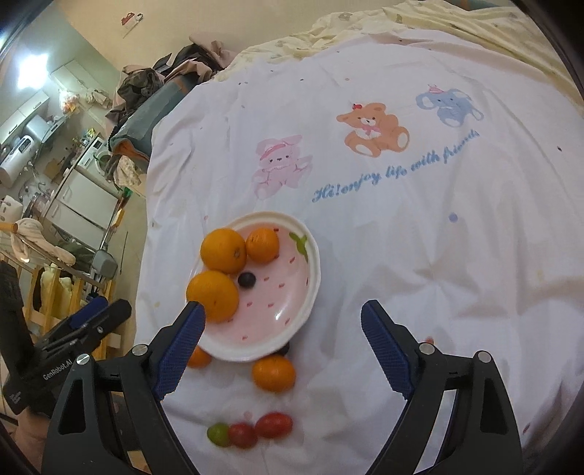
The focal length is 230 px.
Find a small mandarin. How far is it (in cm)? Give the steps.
Pixel: (262, 245)
Endpoints: (262, 227), (262, 264)
Span in the image = 264 − 227 = 37 px
Real span ≈ 4.7 cm
Depth = focal length × real span / span in the image = 230 × 4.7 / 37 = 29.2 cm
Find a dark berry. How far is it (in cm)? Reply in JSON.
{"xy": [247, 280], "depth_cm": 27.8}
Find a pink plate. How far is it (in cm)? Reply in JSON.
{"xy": [288, 311], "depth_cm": 24.0}
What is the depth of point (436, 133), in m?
0.24
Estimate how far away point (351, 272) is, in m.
0.22
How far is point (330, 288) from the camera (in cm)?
23.1
